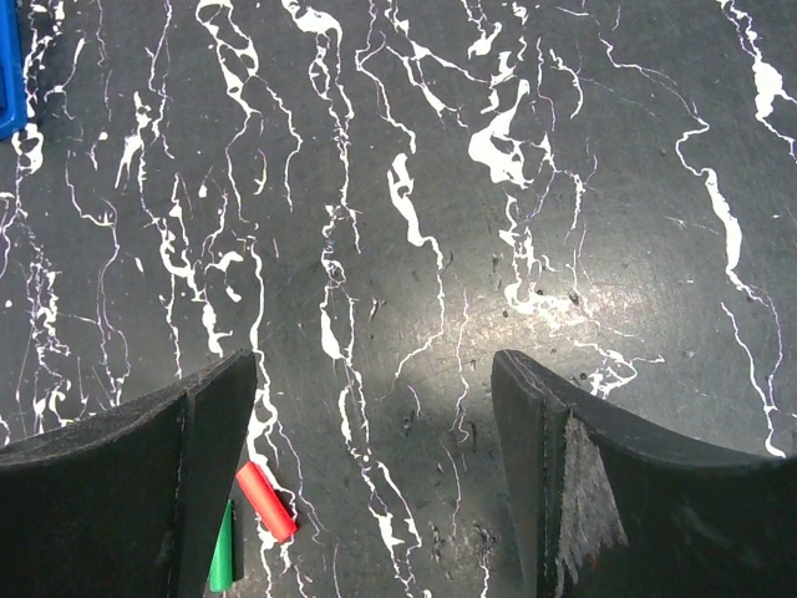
Is the red pen cap within a radius of 30 cm around the gripper fingertips? Write 1 for yes and 0 for no.
=> 1
